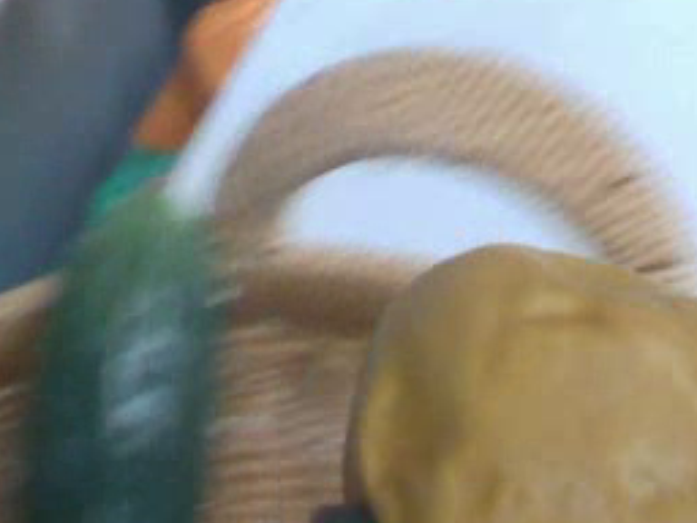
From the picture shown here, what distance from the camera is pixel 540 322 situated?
17.7cm

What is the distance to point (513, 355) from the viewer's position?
174 millimetres

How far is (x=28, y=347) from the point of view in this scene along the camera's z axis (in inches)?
14.04

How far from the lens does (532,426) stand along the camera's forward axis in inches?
6.64

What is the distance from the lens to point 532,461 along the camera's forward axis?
167mm

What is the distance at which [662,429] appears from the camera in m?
0.170

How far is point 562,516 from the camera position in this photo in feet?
0.538

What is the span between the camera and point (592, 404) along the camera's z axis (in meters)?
0.171

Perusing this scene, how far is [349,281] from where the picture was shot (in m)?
0.381
